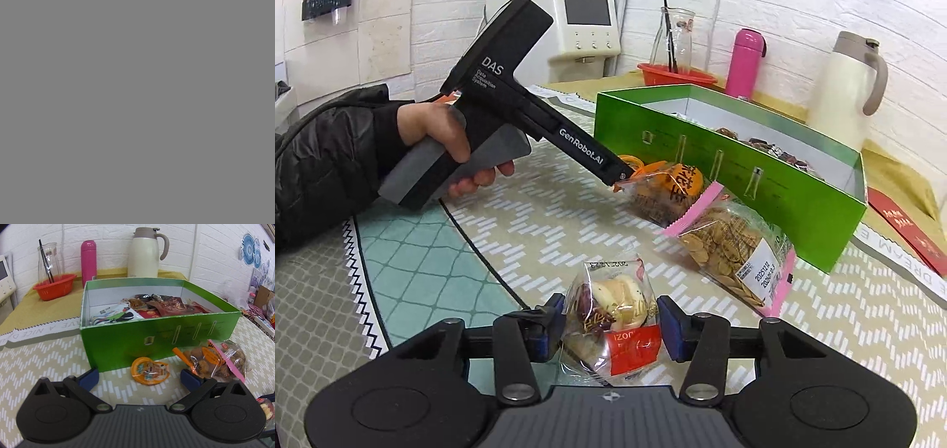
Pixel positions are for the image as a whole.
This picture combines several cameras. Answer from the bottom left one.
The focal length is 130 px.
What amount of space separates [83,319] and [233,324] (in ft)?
0.855

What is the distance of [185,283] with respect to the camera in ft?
1.126

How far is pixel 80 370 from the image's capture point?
154 millimetres

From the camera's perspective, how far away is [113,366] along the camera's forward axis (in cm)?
15.6

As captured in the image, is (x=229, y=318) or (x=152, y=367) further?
(x=229, y=318)

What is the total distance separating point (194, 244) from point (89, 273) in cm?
58.3

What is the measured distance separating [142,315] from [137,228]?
430 mm

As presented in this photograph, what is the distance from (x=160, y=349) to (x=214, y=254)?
83.2 cm

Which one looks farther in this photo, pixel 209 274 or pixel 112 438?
pixel 209 274

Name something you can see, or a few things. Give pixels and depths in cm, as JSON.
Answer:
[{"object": "green box", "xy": [154, 334], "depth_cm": 14.5}, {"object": "orange packet", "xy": [149, 370], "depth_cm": 14.8}]

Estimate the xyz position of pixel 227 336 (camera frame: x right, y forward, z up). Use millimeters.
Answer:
(181, 228, 4)

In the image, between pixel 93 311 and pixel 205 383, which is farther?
pixel 93 311

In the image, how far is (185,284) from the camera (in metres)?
0.344

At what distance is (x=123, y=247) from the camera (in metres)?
0.469

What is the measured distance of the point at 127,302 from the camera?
0.838 ft

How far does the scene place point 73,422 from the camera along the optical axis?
0.044 metres

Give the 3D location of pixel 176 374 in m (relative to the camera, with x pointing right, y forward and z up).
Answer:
(0.047, 0.161, -0.048)

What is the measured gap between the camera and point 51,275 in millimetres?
341
